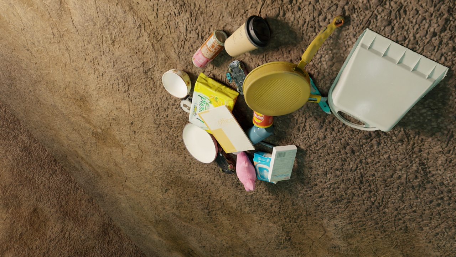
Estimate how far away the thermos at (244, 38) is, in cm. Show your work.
Opposite edges: (230, 56), (266, 21)
Physical size parallel to the image plane ~ 14.3 cm
Apparent size = sqrt((266 - 230)**2 + (56 - 21)**2) = 50 px
Focal length ~ 330 px
Depth = focal length * physical size / apparent size = 330 * 14.3 / 50 = 94.4 cm
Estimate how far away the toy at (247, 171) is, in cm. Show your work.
Opposite edges: (236, 155), (254, 188)
Physical size parallel to the image plane ~ 14.9 cm
Apparent size = sqrt((254 - 236)**2 + (188 - 155)**2) = 38 px
Depth = focal length * physical size / apparent size = 330 * 14.9 / 38 = 129.4 cm
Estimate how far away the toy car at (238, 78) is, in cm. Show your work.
Opposite edges: (243, 63), (237, 90)
Physical size parallel to the image plane ~ 9.4 cm
Apparent size = sqrt((243 - 237)**2 + (90 - 63)**2) = 28 px
Depth = focal length * physical size / apparent size = 330 * 9.4 / 28 = 110.8 cm
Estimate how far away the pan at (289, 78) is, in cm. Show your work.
Opposite edges: (242, 84), (344, 19)
Physical size parallel to the image plane ~ 33.7 cm
Apparent size = sqrt((344 - 242)**2 + (84 - 19)**2) = 121 px
Depth = focal length * physical size / apparent size = 330 * 33.7 / 121 = 91.9 cm
